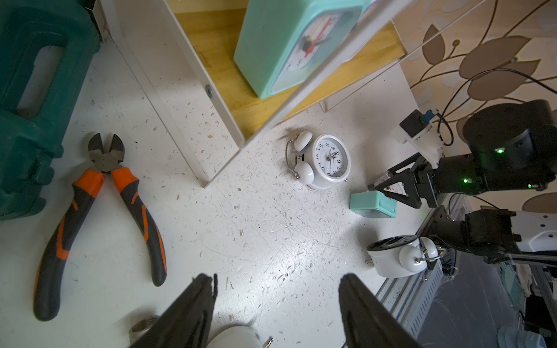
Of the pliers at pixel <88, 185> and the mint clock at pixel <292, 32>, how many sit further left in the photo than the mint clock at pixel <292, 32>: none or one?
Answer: one
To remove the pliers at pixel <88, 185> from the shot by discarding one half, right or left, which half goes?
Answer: left
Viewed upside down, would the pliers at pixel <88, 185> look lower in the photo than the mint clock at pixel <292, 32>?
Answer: no
